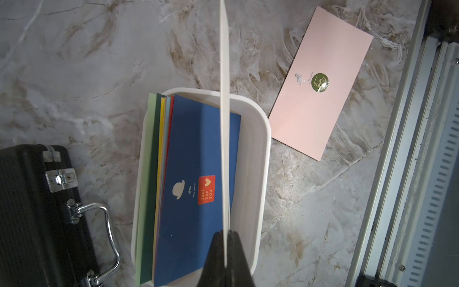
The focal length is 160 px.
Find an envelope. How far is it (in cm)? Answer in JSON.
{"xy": [333, 47], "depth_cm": 27.5}
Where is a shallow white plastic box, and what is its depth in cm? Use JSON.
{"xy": [247, 207], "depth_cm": 24.3}
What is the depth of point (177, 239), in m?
0.206
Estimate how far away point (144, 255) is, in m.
0.199
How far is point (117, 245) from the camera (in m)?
0.267
